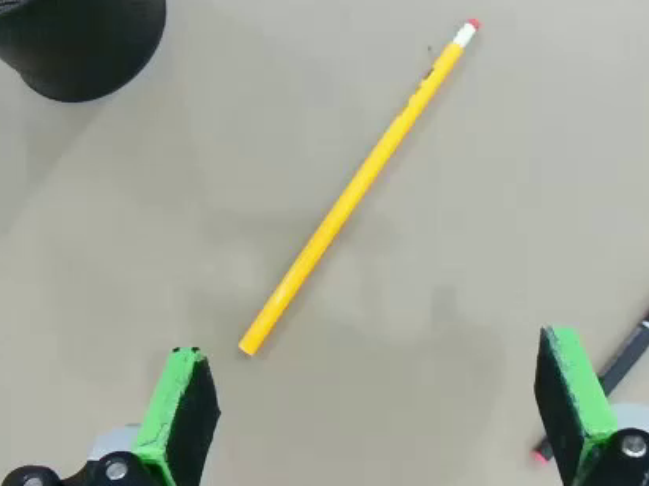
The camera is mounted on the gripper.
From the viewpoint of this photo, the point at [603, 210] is 26 centimetres away.
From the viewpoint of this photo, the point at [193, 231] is 25 centimetres away.
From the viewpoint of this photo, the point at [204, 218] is 25 centimetres away.
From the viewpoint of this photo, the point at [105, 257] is 24 centimetres away.
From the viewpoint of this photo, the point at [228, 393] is 24 centimetres away.
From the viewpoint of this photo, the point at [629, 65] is 26 centimetres away.
